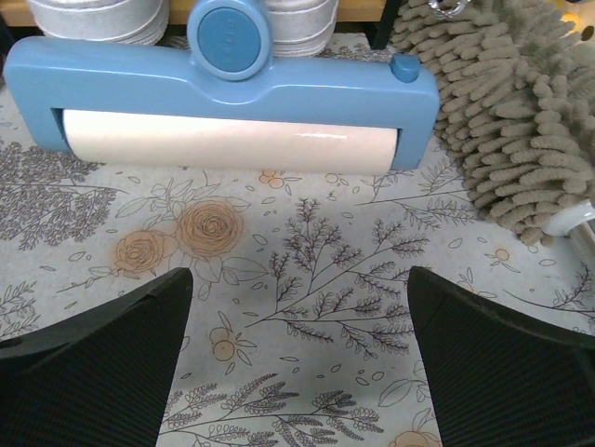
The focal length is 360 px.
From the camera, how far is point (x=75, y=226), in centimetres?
20.4 centimetres
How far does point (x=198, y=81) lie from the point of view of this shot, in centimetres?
18.2 centimetres
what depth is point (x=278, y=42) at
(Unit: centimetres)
21.3 centimetres
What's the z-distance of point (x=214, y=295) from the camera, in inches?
7.5 inches
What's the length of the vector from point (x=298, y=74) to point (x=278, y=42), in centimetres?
4.7 centimetres
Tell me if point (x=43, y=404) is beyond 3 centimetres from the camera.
yes
